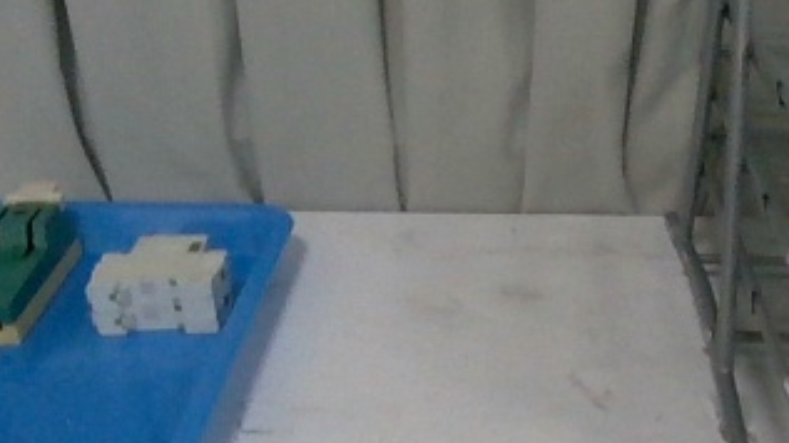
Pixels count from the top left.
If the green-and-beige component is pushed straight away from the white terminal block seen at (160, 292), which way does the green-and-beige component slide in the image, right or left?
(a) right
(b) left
b
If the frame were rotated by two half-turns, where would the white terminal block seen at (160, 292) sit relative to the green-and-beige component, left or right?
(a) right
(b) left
a
